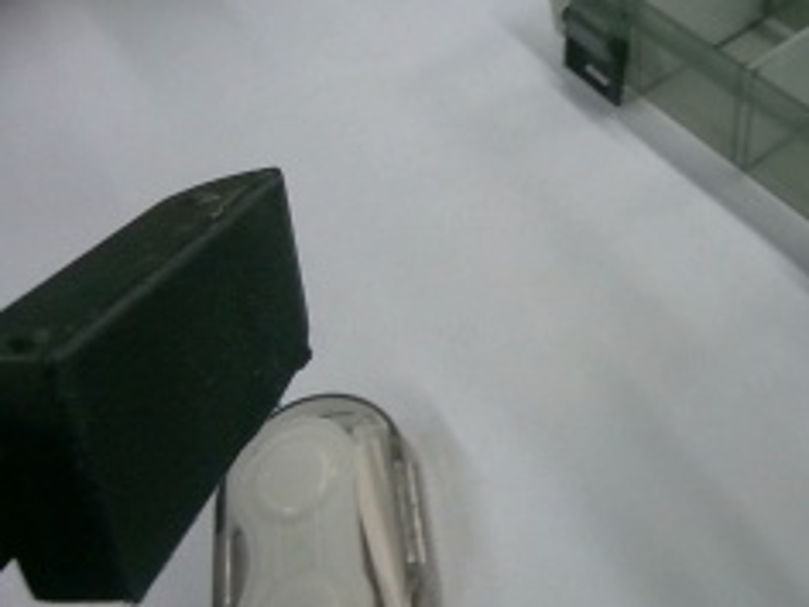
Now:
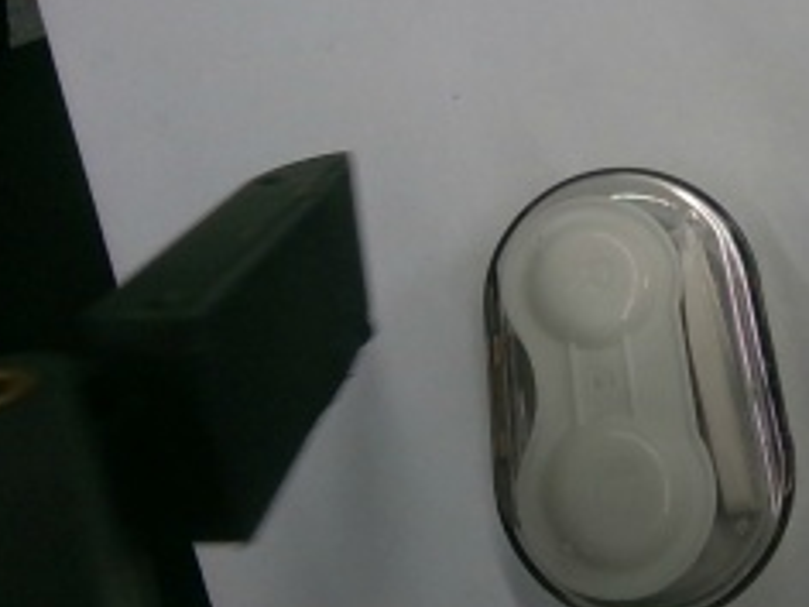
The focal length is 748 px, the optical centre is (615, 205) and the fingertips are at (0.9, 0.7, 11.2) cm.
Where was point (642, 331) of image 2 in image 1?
[327, 506]
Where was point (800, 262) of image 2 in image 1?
[438, 441]
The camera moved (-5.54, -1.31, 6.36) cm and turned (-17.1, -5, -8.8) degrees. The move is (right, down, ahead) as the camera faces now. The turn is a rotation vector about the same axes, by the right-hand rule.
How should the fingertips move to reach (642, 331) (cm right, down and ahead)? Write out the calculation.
In image 1: (327, 506)
Lens distortion: small
Without the rotation = (327, 506) rotated by (17.1, 5, 8.8) degrees = (392, 226)
Shift in x = 392 - 642 = -250 px
Pixels from centre = 392 - 615 = -223 px
Depth = (focal length · move right - pixels from centre · move ahead) / shift = (748 · (-5.54) - (-223) · 6.36) / (-250) = (-4143.92 - (-1418.28)) / (-250) = -2725.64 / (-250) = 10.9 cm
Right of the camera = (x - centre x) · depth / focal length = (642 - 615) · 10.9 / 748 = 0.4 cm
Down from the camera = (y - centre y) · depth / focal length = (331 - 205) · 10.9 / 748 = 1.8 cm
From the fingertips = (right, down, depth) - fingertips = (0.4, 1.8, 10.9) - (0.9, 0.7, 11.2) = (-0.5, 1.1, -0.3) cm
Is that point where the fingertips would close? maybe
